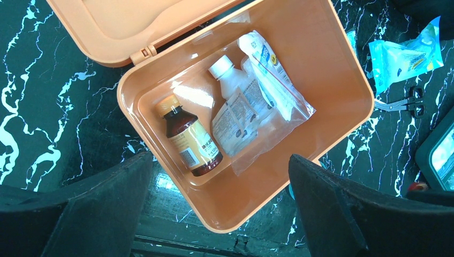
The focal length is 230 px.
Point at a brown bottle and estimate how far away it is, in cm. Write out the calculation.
Location: (188, 136)
Edges: (164, 99), (211, 170)
Apparent span = √((211 − 164)² + (170 − 99)²) = 85 px
Physical span ≈ 9.9 cm
Depth = focal length × physical span / apparent span = 230 × 9.9 / 85 = 26.8 cm
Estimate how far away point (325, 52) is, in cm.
25.7
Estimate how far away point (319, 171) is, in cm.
10.7
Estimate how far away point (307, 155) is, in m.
0.235
